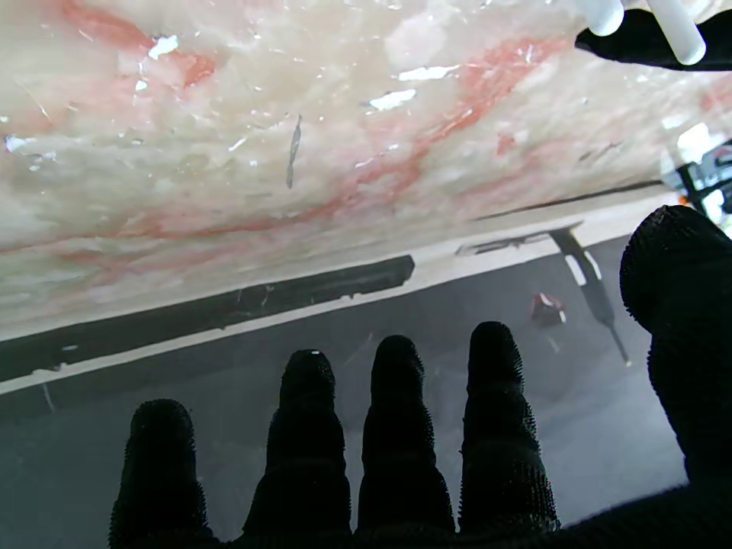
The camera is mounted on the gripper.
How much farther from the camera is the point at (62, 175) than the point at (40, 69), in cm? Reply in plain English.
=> Relative to the point at (40, 69), the point at (62, 175) is further back by 7.5 centimeters.
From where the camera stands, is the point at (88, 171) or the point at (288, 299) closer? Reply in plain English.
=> The point at (88, 171) and the point at (288, 299) differ in depth, and the closer of them is the point at (88, 171).
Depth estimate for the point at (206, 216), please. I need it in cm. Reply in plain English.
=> Seen from the camera, the point at (206, 216) lies at a depth of 38.2 centimeters.
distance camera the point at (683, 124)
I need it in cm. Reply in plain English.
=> Seen from the camera, the point at (683, 124) lies at a depth of 57.2 centimeters.
